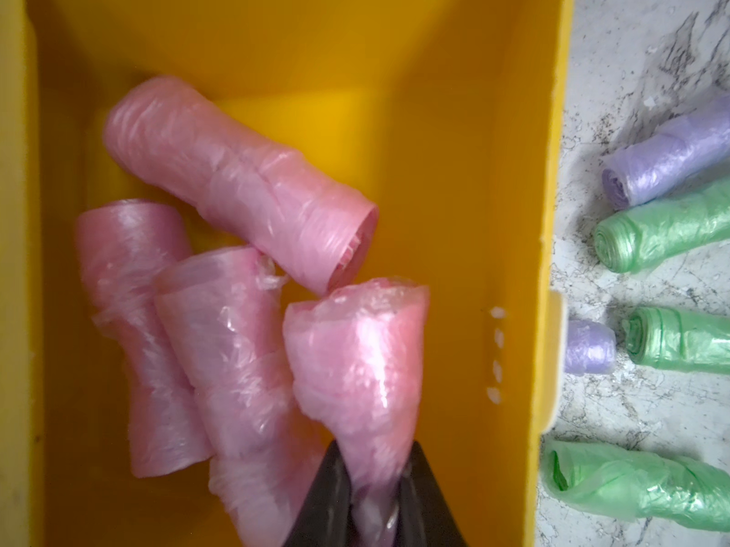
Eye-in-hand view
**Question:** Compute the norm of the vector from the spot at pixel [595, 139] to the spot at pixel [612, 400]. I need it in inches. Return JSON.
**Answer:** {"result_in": 7.4}

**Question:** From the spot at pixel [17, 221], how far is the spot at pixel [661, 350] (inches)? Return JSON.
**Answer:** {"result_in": 12.3}

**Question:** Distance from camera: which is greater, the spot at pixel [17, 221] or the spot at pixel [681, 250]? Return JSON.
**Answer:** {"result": "spot at pixel [681, 250]"}

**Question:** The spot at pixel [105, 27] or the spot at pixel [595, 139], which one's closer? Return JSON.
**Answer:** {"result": "spot at pixel [105, 27]"}

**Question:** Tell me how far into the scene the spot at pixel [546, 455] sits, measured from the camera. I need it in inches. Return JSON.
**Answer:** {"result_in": 9.5}

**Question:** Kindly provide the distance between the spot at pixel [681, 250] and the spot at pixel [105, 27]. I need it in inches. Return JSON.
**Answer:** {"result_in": 12.3}

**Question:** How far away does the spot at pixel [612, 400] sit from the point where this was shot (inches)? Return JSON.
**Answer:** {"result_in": 9.2}

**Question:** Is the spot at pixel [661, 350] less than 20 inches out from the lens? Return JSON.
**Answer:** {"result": true}

